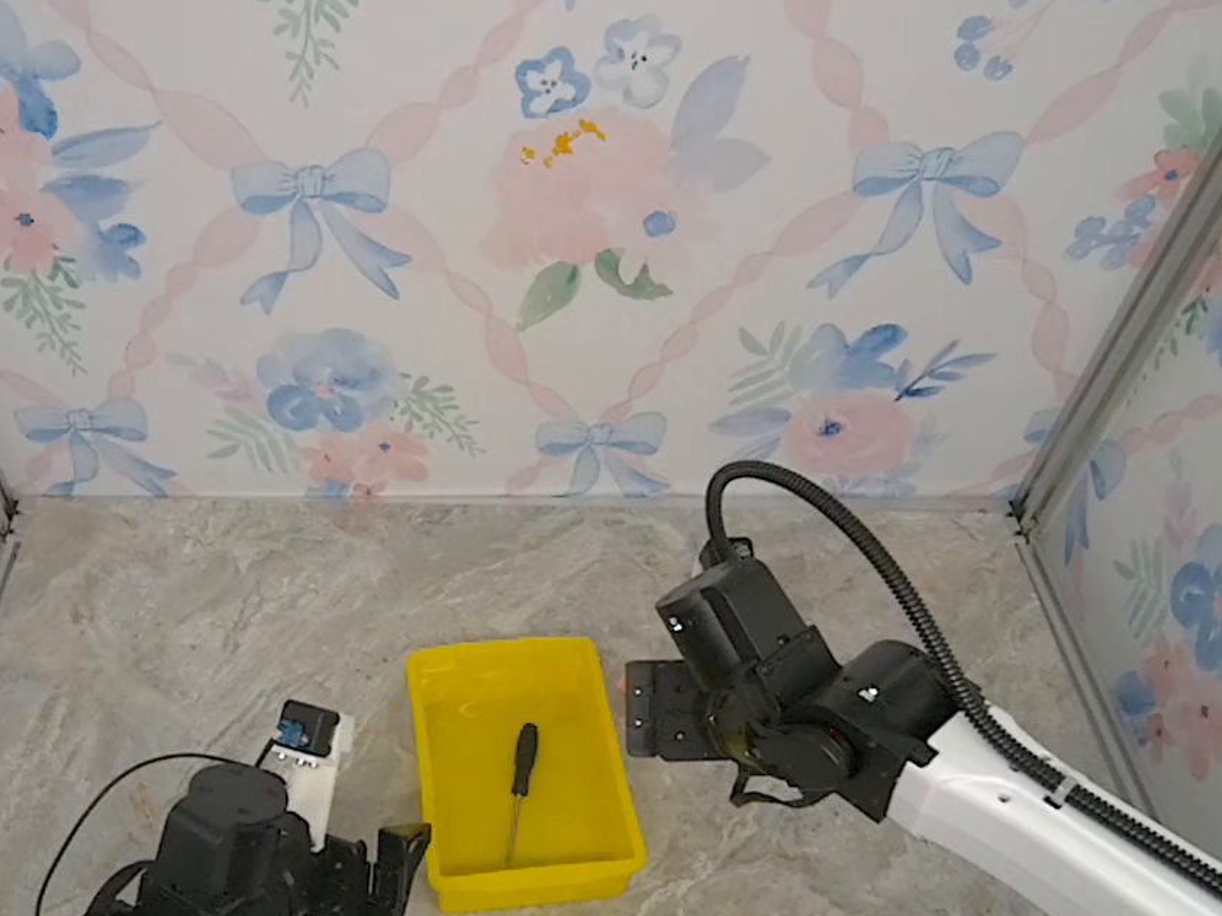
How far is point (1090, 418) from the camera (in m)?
1.123
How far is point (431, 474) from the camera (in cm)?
123.5
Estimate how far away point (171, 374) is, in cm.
112.8
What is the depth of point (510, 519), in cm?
121.9
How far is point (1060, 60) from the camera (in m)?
0.879
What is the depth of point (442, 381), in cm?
114.5
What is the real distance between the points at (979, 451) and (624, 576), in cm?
42.8
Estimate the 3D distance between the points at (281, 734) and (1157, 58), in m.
0.880
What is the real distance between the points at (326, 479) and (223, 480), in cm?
11.7
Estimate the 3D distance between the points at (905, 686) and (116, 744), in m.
0.739
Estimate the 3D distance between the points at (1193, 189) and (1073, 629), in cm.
44.9
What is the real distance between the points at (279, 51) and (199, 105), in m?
0.088
